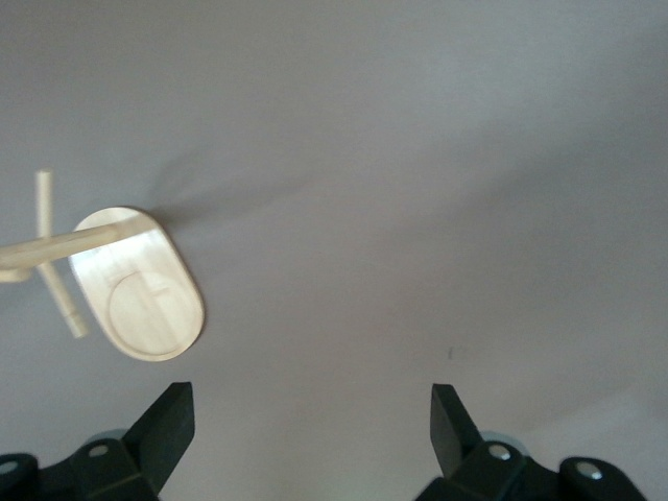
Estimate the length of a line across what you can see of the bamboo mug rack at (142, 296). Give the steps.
True size ≈ 22.5 cm
Opposite edges: (37, 239), (203, 321)
Apparent size = √((203 - 37)² + (321 - 239)²) = 185 px
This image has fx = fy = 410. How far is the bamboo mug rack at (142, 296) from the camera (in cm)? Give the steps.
Distance = focal length · true size / apparent size = 410 · 22.5 / 185 = 49.9 cm
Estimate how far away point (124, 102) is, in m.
0.504
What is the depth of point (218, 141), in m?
0.519
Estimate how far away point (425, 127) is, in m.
0.528
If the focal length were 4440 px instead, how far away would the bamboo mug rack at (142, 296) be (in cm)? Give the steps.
Distance = focal length · true size / apparent size = 4440 · 22.5 / 185 = 540.0 cm
